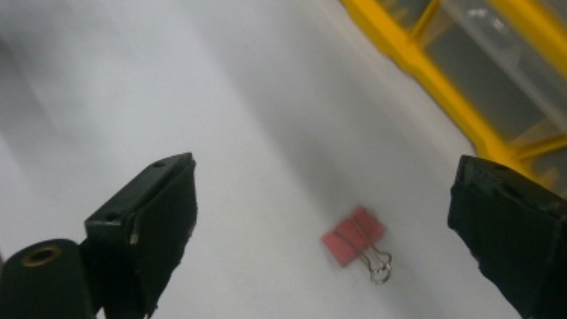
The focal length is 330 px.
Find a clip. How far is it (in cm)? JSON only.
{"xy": [351, 239], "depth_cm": 26.0}
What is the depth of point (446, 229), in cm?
26.1
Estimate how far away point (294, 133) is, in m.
0.279
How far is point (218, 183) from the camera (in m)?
0.272
